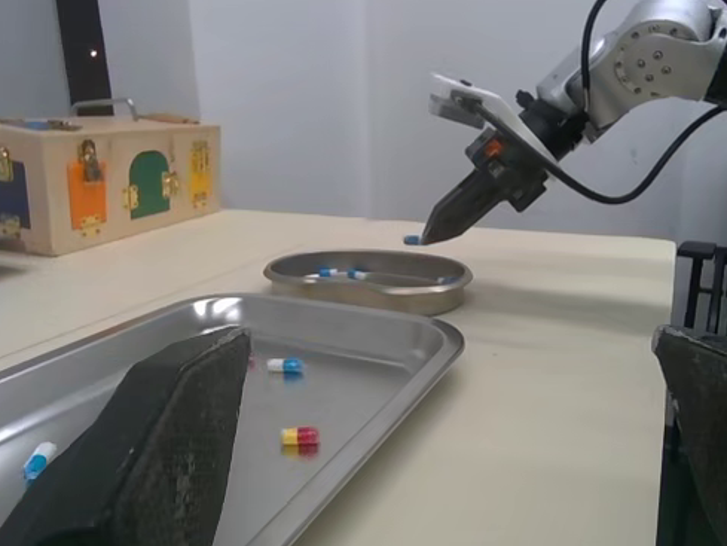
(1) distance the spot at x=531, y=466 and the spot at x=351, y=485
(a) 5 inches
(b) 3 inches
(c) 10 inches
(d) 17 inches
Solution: b
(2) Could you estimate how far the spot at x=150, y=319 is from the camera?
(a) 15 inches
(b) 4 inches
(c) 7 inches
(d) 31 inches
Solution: a
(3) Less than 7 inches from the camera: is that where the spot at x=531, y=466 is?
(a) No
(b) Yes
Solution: a
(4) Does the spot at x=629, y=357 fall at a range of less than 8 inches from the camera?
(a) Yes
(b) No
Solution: b
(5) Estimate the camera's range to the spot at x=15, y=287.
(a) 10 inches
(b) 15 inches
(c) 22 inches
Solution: c
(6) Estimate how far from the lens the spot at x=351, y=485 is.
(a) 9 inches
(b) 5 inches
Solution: a
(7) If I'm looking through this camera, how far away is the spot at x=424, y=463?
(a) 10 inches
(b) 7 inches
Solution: a
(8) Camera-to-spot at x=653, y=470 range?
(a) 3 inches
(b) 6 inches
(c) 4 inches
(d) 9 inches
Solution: d
